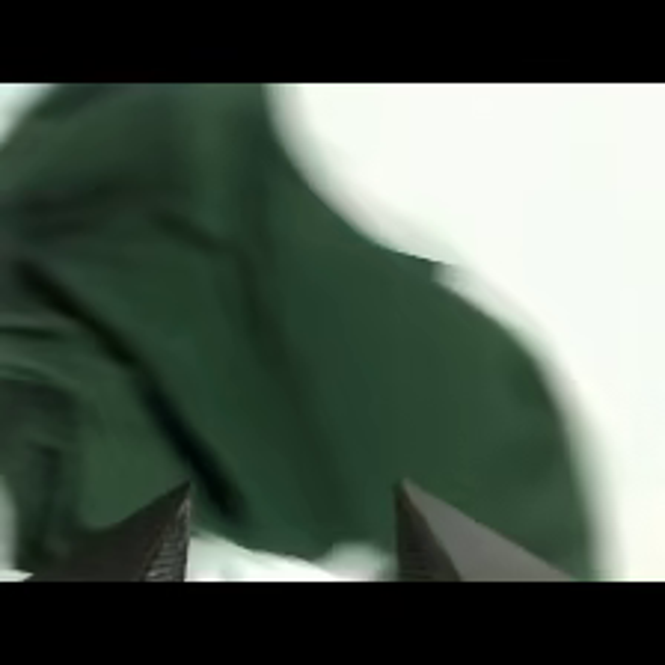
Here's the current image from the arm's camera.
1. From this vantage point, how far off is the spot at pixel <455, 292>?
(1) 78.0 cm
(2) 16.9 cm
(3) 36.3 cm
3
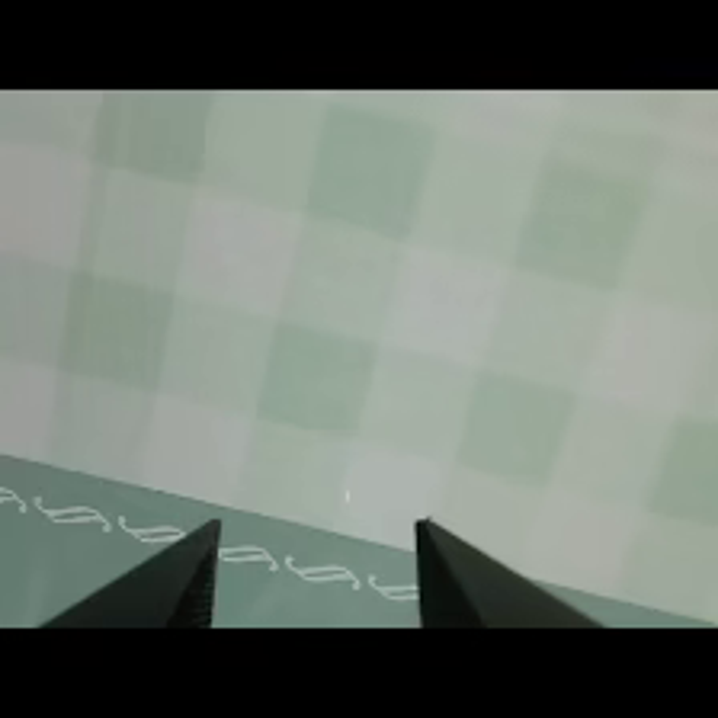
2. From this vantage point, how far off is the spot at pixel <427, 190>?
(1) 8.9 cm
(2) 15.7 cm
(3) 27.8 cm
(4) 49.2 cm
3
